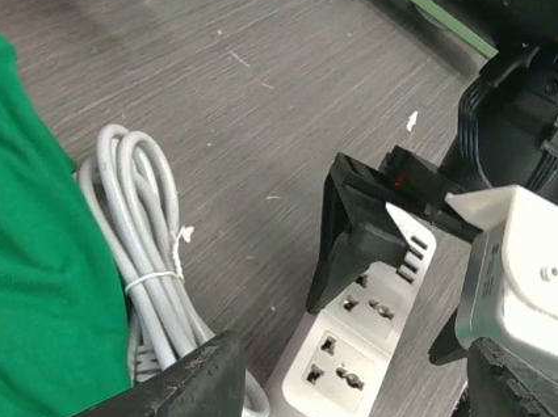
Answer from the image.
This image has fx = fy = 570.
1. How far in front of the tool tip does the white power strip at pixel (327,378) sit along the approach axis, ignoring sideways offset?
Approximately 0.063 m.
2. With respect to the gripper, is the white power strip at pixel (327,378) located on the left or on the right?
Left.
